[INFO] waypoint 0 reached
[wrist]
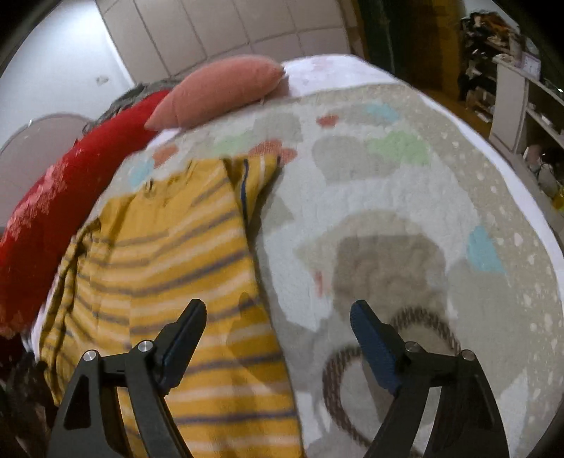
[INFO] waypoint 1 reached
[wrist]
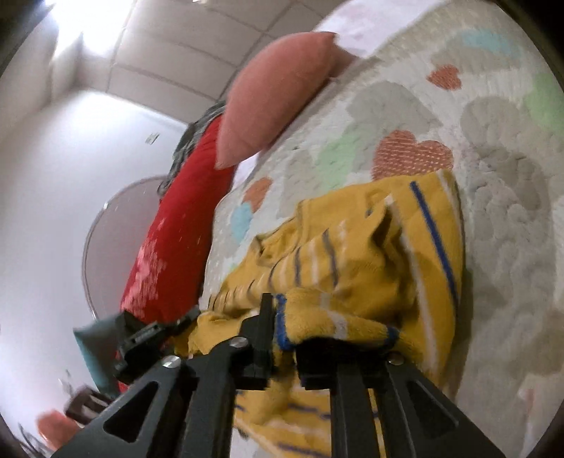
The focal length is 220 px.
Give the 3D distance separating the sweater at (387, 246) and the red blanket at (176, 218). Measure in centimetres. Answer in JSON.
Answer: {"value_cm": 58.8}
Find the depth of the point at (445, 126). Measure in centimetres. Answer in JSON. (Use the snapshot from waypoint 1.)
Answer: {"value_cm": 13.2}
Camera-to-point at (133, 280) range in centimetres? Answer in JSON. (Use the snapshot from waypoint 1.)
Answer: {"value_cm": 53.7}
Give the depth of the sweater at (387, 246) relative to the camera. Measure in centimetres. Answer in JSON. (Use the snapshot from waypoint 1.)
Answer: {"value_cm": 13.3}
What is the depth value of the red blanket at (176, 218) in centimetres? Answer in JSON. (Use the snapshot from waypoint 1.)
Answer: {"value_cm": 58.2}
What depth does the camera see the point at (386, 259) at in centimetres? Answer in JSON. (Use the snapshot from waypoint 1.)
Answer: {"value_cm": 13.1}
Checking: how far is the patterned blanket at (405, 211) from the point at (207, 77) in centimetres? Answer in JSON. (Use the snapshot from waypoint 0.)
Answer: {"value_cm": 55.4}
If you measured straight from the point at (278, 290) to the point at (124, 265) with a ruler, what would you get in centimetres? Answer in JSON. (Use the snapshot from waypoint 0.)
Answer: {"value_cm": 24.2}
